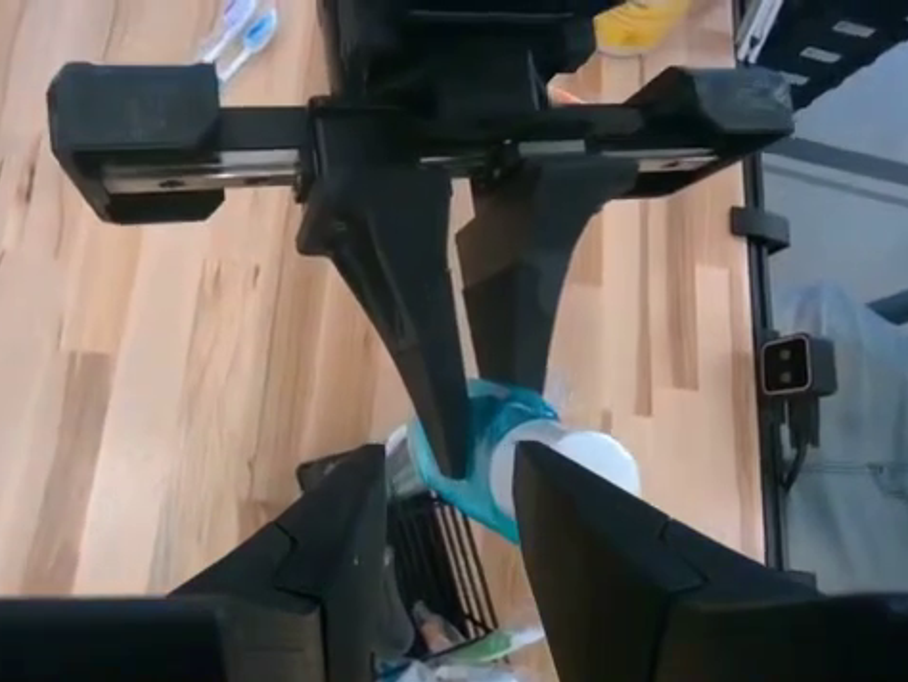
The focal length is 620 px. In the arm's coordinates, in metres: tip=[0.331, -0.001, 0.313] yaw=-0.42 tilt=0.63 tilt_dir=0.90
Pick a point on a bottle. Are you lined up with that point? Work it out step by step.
Bottle: at (514, 414)
Going straight down, the gripper lands at: (330, 502)
Error right in the picture ≈ 0.020 m
Error up in the picture ≈ 0.012 m
Picture right, in the arm's axes = (cos(yaw), sin(yaw)) = (cos(-0.42), sin(-0.42)) = (0.913, -0.408)
Picture up, in the arm's axes = (-sin(yaw), cos(yaw)) = (0.408, 0.913)
Move = error right * picture right + error up * picture up = 0.020 * (0.913, -0.408) + 0.012 * (0.408, 0.913) = (0.023, 0.003) m
Goal = tip + move = (0.331, -0.001) + (0.023, 0.003) = (0.354, 0.002) m
Length of the move = sqrt(0.023^2 + 0.003^2) = 0.023 m
Lined up (within 0.02 m)? 0.023 >= 0.02, so no
